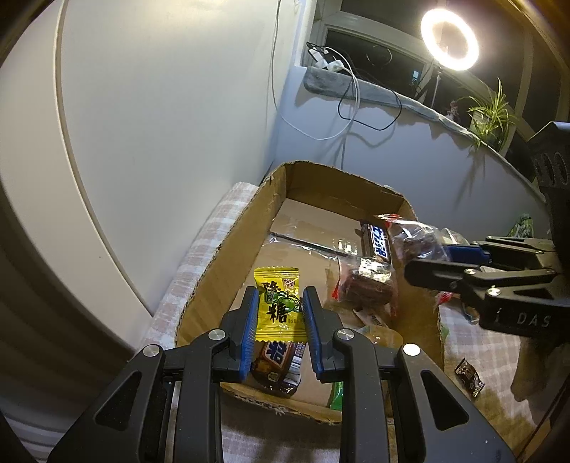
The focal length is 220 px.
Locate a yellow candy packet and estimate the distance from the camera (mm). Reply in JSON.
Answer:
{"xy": [279, 306], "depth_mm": 115}

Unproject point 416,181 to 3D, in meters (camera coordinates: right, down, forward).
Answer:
(0.470, -0.192, 0.635)

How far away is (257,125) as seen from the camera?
0.389m

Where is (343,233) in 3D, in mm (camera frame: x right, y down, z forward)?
(80, -4, 272)

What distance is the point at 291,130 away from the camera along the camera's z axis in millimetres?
629

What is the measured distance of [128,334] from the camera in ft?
0.416

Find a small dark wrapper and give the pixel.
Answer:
(470, 381)

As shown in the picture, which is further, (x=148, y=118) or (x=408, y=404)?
(x=148, y=118)

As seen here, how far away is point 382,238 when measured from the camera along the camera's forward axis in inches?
9.49

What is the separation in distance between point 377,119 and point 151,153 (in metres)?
0.635

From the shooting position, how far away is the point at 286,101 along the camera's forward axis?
56.9 cm

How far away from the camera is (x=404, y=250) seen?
13.8 cm

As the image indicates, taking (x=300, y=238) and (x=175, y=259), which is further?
(x=300, y=238)

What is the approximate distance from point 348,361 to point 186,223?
21.1 cm

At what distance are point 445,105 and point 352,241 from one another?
31.94 inches

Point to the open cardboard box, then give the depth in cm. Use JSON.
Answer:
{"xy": [228, 256], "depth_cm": 16.2}

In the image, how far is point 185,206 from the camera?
0.211 meters

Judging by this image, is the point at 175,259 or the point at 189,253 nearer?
the point at 175,259

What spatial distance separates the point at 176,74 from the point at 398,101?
2.039 feet

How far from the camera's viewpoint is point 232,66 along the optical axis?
7.78 inches
